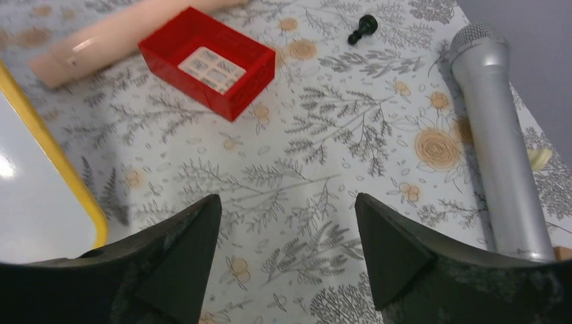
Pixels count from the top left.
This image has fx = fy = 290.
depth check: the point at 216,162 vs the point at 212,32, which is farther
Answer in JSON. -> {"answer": "point at 212,32"}
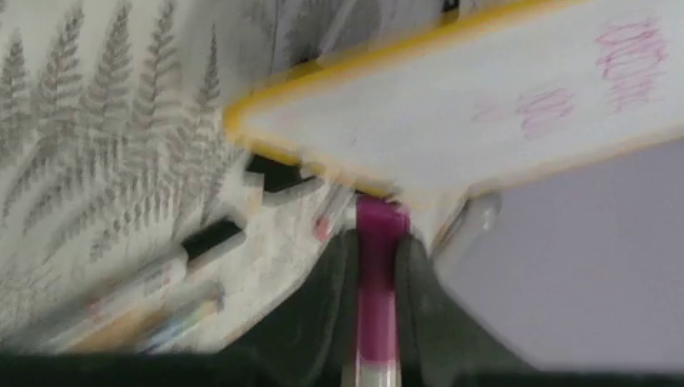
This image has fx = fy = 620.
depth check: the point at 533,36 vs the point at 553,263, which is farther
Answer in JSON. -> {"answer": "point at 553,263"}
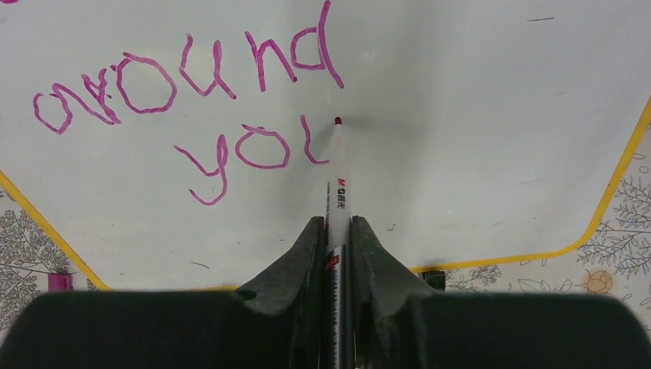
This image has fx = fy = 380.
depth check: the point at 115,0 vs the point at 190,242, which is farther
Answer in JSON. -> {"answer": "point at 190,242"}
